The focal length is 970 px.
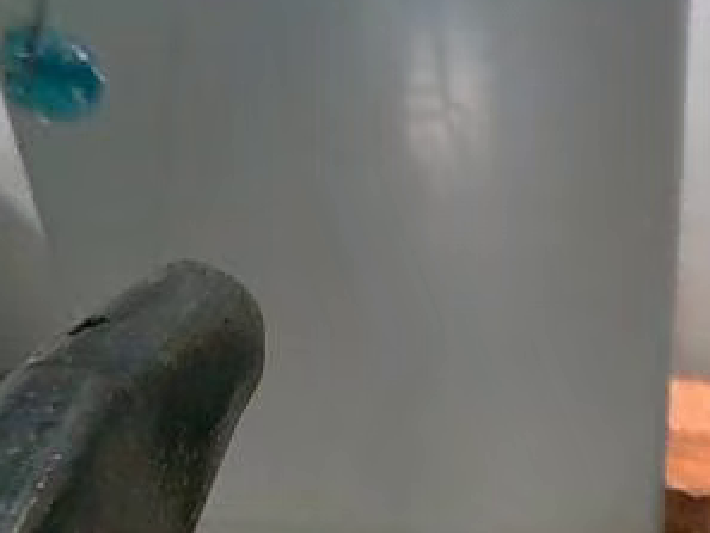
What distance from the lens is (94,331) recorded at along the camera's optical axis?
92 mm

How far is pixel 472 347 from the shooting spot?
686 millimetres

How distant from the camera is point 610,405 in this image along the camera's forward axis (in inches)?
27.26

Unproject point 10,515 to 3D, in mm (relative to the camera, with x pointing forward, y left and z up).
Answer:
(62, 21, -15)

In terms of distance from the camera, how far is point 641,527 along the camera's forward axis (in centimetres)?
74.2

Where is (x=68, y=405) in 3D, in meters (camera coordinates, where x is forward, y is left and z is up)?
(0.072, 0.020, -0.010)

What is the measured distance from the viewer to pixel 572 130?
0.594m

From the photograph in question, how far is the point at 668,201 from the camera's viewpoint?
60.7 cm

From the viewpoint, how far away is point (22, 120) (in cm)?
66.9

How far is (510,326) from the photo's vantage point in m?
0.672

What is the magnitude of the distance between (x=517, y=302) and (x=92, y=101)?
1.020 ft

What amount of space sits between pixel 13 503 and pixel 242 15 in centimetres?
56.1

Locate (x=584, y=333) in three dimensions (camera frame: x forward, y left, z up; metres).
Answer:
(0.664, -0.160, -0.047)

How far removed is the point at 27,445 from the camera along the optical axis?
0.219 feet
